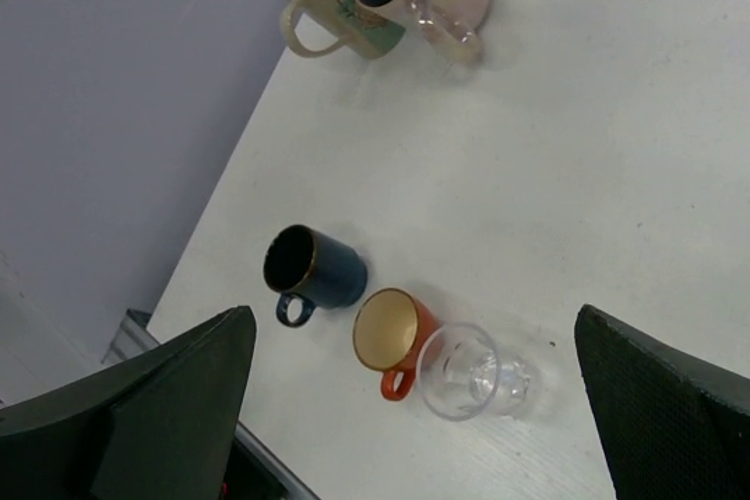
**Question:** Quick one: lateral offset from the jaws to the dark blue mug, in meters? Roughly is fine. Return JSON. Count right as positive.
**Answer:** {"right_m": -0.08}

**Question:** Along the gripper's forward direction, how far do the fingertips have left to the dark blue mug, in meters? Roughly is fine. Return JSON.
**Answer:** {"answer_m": 0.19}

**Question:** Are the gripper fingertips closer than 0.1 m to the orange cup? Return JSON.
**Answer:** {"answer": false}

